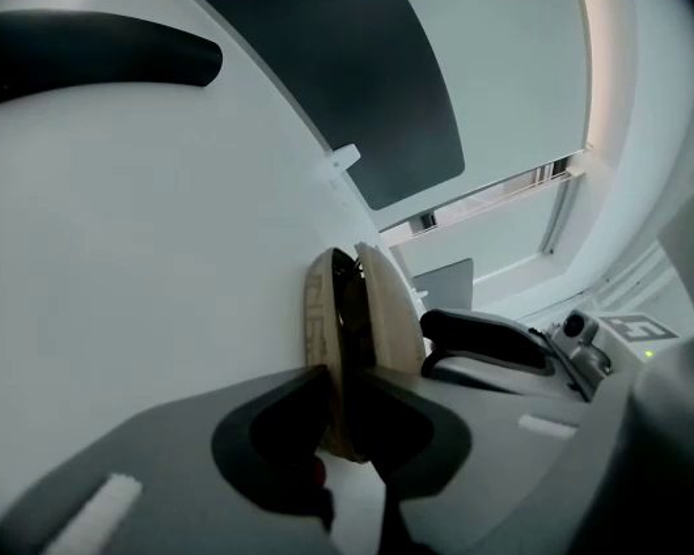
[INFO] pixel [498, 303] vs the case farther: Pixel [498, 303]
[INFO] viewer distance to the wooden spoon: No wooden spoon visible
